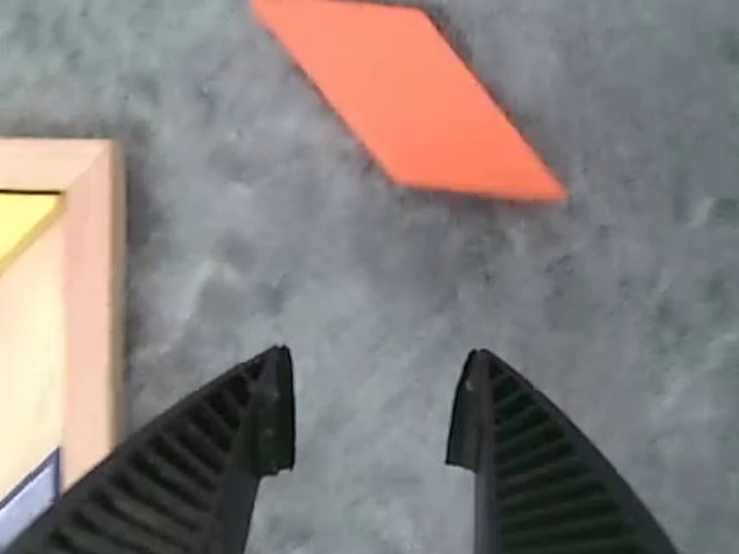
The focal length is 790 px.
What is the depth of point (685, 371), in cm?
17.1
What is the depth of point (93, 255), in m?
0.16
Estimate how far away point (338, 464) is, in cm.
17.4
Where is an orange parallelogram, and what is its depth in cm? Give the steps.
Pixel: (379, 60)
Endpoints: (360, 138), (457, 56)
Apparent span = √((457 − 360)² + (138 − 56)²) = 127 px
Real span ≈ 2.6 cm
Depth = focal length × real span / apparent span = 790 × 2.6 / 127 = 16.2 cm
